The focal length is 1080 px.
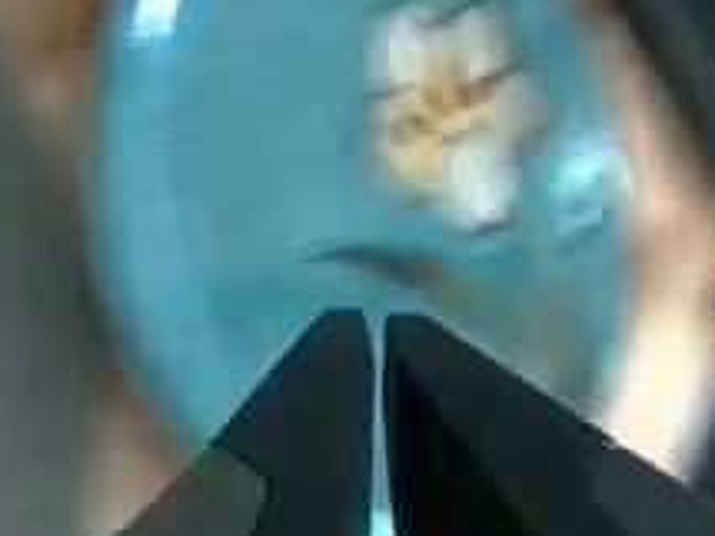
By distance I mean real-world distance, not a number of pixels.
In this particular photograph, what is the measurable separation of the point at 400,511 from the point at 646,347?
0.371 m

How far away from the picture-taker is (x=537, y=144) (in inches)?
14.84

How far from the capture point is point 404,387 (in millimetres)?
92

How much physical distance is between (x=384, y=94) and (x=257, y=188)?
2.45 inches

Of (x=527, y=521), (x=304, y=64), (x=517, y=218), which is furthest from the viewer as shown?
(x=517, y=218)

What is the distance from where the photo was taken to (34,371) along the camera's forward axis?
25.4 cm

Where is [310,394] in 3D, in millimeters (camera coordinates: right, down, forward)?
(-4, 10, 85)

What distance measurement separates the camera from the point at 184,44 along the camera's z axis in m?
0.282

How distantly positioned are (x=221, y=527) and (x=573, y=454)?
0.084ft

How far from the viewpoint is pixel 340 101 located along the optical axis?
0.327 m

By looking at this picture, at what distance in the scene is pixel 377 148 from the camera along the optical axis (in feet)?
1.104

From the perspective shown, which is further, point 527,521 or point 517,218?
point 517,218

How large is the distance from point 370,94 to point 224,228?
74 mm

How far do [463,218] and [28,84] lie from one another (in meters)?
0.155

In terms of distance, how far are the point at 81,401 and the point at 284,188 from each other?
0.086 metres

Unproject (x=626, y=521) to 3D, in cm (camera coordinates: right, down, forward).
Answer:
(1.6, 1.5, 6.7)

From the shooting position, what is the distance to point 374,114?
0.336m

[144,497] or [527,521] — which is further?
[144,497]

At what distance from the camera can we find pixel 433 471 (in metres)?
0.086

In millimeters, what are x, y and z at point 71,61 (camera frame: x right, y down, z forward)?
(-74, -53, 271)

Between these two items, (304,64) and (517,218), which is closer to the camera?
(304,64)

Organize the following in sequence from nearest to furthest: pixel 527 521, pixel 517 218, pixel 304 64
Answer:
pixel 527 521 < pixel 304 64 < pixel 517 218

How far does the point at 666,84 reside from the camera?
470 millimetres
